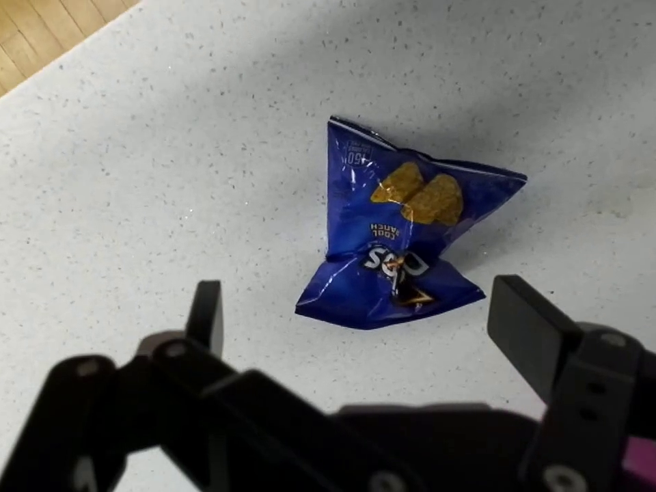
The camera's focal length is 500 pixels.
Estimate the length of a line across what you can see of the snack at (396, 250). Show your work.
True size ~ 12.6 cm
Opposite edges: (373, 328), (426, 154)
Size in the image = sqrt((426 - 373)**2 + (328 - 154)**2) = 182 px
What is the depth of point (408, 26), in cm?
31.8
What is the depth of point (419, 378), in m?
0.458
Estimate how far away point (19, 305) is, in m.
0.410
